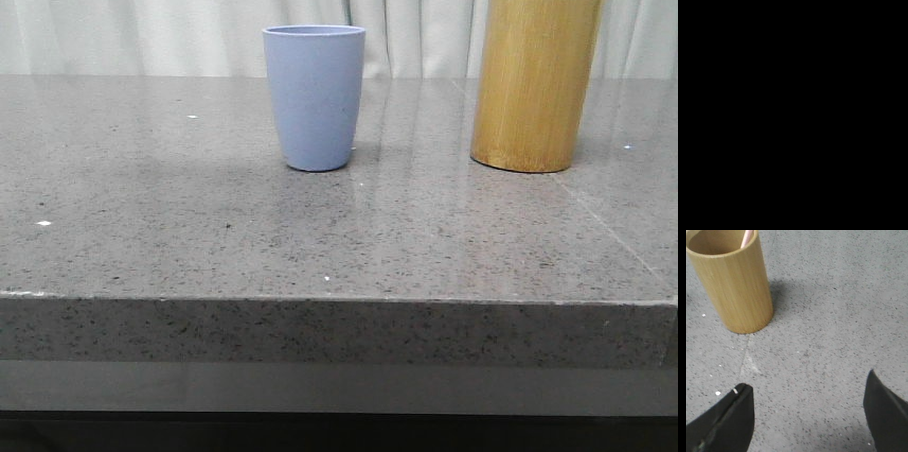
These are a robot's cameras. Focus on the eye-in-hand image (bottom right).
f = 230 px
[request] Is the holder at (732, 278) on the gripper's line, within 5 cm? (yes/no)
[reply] no
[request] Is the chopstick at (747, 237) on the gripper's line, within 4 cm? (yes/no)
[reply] no
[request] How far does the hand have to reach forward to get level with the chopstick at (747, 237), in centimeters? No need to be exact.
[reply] approx. 18 cm
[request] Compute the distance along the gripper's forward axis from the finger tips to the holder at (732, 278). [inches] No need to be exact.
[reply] approx. 6 in
